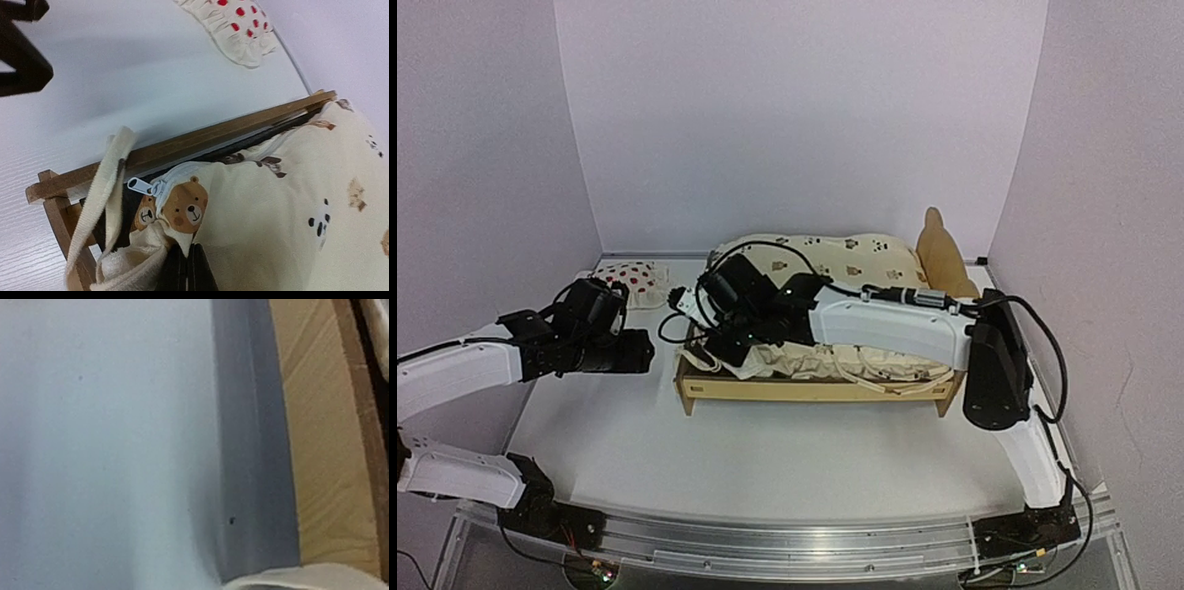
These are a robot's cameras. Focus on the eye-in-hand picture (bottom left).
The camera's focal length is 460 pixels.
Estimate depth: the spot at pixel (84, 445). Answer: I'd estimate 25.6 cm.
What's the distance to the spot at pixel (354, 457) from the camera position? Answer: I'd estimate 16.5 cm.
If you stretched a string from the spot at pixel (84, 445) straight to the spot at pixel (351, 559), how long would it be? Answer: It's about 15.9 cm.
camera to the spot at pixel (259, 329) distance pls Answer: 31.6 cm.
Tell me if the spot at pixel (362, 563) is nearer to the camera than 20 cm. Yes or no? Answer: Yes.
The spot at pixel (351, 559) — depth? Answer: 15.8 cm from the camera.
